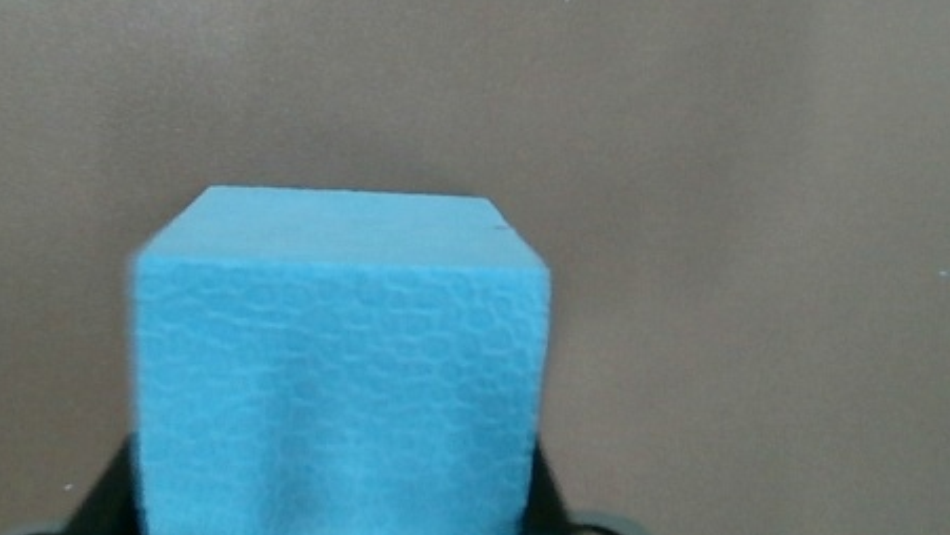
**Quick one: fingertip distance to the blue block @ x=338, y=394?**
Approx. 53 mm

